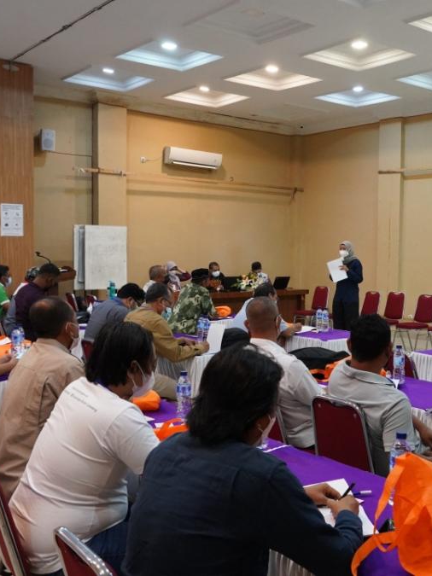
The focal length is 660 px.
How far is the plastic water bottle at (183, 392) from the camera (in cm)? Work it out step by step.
Edge pixels: (183, 371), (183, 420)
Real size: about 23.5 cm
Size in pixels = 420 - 371 = 49 px
Depth = focal length * real size / size in pixels = 660 * 23.5 / 49 = 316.5 cm
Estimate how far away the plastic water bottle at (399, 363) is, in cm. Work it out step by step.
Edge pixels: (399, 344), (398, 386)
Real size: about 25.4 cm
Size in pixels = sqrt((399 - 398)^2 + (386 - 344)^2) = 42 px
Depth = focal length * real size / size in pixels = 660 * 25.4 / 42 = 399.1 cm
